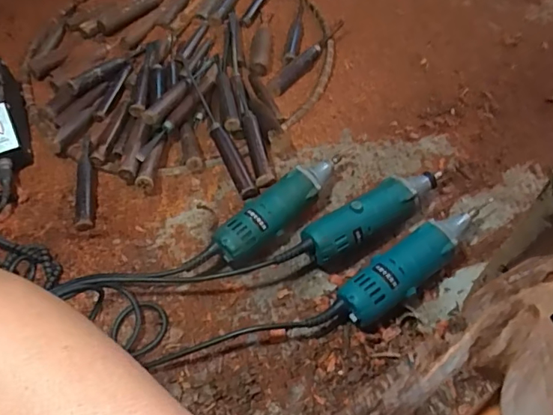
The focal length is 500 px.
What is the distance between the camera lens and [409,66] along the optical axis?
0.81 m

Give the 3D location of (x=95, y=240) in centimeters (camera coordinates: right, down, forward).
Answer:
(-23.8, 4.3, 65.5)

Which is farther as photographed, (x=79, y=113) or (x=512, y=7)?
(x=512, y=7)

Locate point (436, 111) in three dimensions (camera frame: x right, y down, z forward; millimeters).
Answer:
(242, -146, 754)

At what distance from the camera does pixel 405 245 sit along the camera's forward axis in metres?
0.58

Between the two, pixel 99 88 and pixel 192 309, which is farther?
pixel 99 88

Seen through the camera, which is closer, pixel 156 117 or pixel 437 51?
pixel 156 117

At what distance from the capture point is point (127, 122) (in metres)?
0.73

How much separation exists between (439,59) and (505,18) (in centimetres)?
16.5

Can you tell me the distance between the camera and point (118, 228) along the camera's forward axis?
0.66m

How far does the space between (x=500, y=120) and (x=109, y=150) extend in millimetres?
575

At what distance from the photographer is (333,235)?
0.58m

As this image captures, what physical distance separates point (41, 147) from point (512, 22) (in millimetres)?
803

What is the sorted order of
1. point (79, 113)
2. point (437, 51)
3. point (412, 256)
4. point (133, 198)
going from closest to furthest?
point (412, 256), point (133, 198), point (79, 113), point (437, 51)

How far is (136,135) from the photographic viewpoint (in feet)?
2.36

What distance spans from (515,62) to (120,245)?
2.216 ft

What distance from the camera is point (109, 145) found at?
71.4 centimetres

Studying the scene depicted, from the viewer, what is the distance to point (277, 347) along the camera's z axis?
56.3 cm

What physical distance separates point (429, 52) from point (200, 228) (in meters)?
0.49

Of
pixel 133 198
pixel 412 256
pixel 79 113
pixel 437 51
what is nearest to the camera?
pixel 412 256

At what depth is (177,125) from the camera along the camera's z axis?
72.5 centimetres

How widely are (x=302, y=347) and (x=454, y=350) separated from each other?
352mm

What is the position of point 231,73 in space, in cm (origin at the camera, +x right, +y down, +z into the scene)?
(-7.3, -21.5, 79.8)
